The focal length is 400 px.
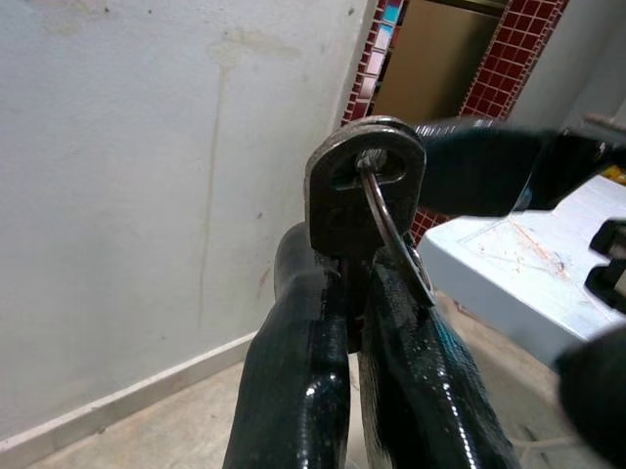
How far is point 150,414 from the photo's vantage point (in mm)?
886

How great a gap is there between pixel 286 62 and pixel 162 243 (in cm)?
39.4

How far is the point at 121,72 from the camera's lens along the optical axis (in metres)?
0.520

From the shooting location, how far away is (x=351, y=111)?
2.815ft

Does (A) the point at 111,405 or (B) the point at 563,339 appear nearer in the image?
(B) the point at 563,339

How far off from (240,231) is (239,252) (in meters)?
0.057

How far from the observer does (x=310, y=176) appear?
7.7cm

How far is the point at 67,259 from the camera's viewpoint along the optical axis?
1.954 feet

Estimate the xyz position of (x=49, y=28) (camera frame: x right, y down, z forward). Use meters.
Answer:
(-0.309, -0.235, 0.446)

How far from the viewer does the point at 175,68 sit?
566mm

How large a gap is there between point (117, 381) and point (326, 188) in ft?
2.971

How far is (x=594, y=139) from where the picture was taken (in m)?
0.114

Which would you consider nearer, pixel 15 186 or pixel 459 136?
pixel 459 136

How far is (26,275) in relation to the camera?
0.565 m

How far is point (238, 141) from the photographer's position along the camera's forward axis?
0.713 meters

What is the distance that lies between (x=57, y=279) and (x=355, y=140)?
0.674 metres

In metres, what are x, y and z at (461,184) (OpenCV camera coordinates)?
(0.042, -0.015, 0.116)

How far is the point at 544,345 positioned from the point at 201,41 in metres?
0.582

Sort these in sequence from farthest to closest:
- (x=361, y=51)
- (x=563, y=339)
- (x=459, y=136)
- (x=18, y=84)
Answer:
(x=361, y=51) → (x=18, y=84) → (x=563, y=339) → (x=459, y=136)

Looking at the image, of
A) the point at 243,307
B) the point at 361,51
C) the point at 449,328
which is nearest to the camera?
the point at 449,328

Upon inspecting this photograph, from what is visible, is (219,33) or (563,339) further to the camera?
(219,33)

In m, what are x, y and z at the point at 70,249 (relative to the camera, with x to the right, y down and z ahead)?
(-0.378, 0.024, 0.593)

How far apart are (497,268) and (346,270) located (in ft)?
1.220
